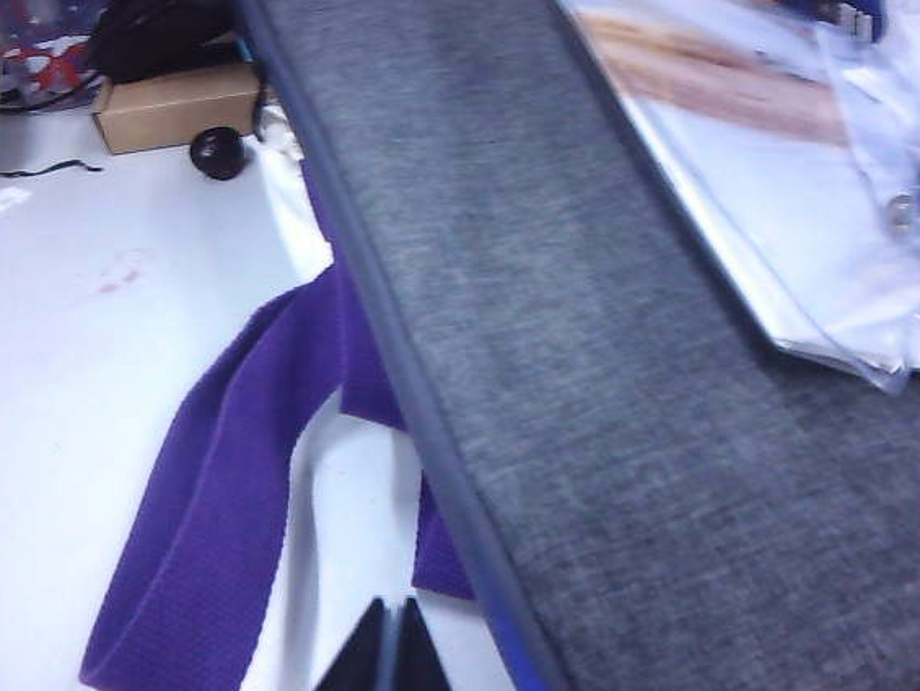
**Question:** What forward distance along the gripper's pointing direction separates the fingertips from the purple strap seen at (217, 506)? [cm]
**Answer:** The purple strap seen at (217, 506): 7.9 cm.

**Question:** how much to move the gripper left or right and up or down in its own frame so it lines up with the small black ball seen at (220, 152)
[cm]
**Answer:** Move 13.2 cm to the left and 5.3 cm down.

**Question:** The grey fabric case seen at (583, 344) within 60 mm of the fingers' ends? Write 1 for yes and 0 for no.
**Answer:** 0

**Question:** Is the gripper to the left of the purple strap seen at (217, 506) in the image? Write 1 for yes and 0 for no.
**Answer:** 0

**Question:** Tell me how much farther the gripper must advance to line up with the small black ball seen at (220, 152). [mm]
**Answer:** Approximately 336 mm.

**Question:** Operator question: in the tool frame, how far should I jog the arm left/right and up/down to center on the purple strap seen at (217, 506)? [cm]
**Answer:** To center the purple strap seen at (217, 506) on the tool axis, the gripper moves 5.8 cm to the left and 6.2 cm down.

